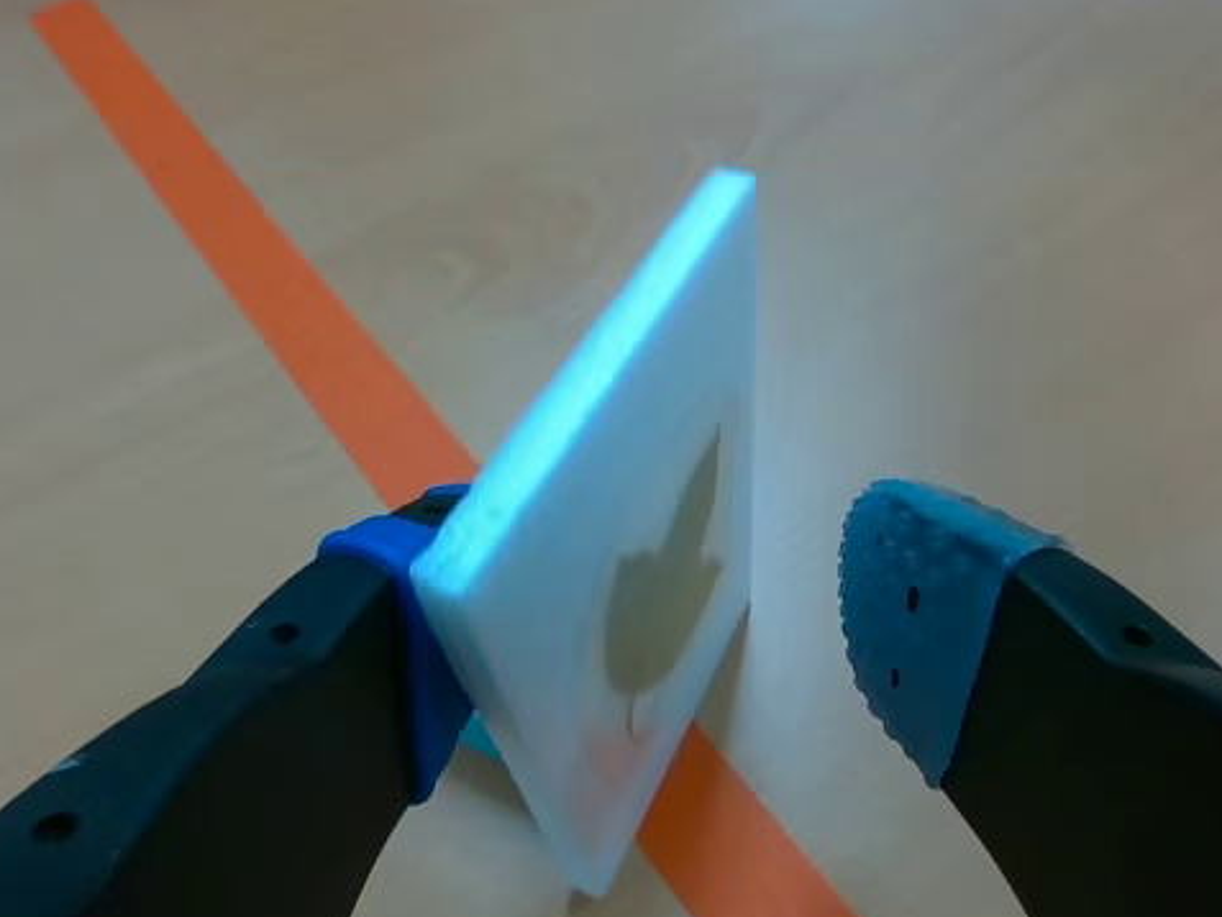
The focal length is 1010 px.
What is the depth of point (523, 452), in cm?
10.1
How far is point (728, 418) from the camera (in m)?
0.146
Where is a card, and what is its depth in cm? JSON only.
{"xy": [631, 516], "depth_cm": 12.2}
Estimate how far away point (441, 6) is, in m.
0.312
